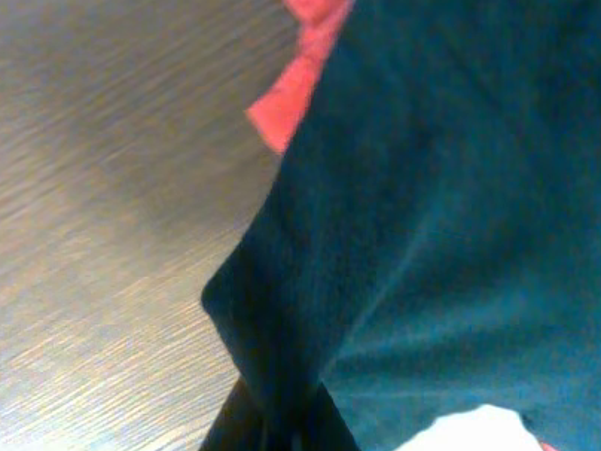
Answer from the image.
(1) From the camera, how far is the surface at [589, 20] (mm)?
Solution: 223 mm.
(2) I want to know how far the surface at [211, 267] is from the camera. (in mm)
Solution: 249 mm.
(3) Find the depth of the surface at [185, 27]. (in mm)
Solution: 233 mm.
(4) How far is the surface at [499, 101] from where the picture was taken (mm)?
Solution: 226 mm.
